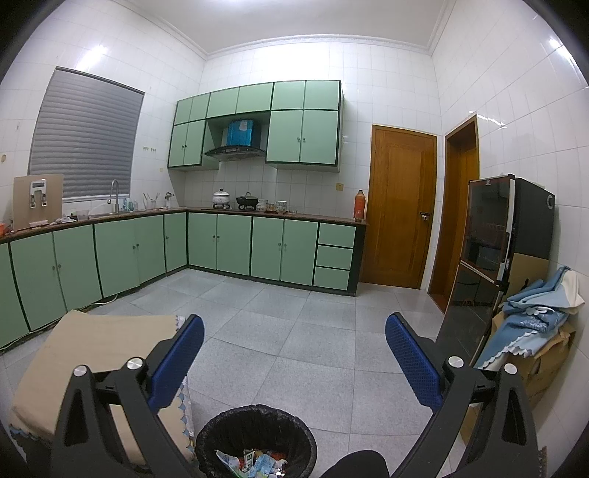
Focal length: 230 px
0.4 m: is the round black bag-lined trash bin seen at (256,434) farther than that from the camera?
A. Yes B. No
A
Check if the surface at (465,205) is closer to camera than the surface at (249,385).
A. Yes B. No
B
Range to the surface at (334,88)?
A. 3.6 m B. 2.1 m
B
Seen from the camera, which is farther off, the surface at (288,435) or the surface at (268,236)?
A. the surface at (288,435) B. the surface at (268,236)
B
